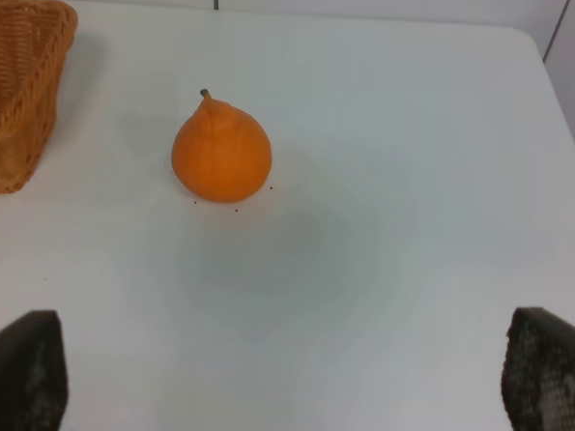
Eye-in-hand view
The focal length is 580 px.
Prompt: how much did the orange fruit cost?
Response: Can't tell the price of the fruit from the photo.

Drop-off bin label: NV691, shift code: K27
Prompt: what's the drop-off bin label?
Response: The drop-off bin label is NV691.

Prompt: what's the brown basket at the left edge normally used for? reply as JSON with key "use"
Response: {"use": "holding or carrying items"}

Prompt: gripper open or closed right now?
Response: open, fingers wide apart

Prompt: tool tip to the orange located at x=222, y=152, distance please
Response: 13.2 inches.

